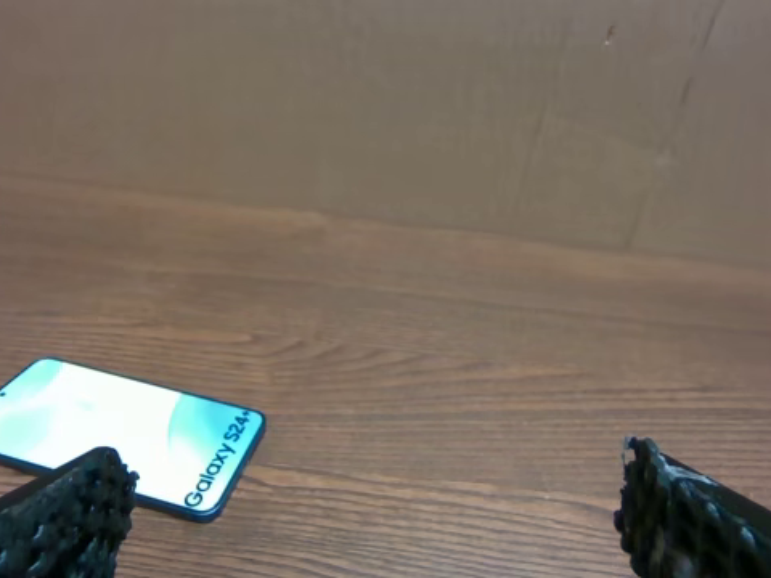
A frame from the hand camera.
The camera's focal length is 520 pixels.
Laterally, the phone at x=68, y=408 lies away from the gripper tips by 18.3 centimetres to the left.
For the fingertips to be even with the phone, the arm must advance 17.0 centimetres.
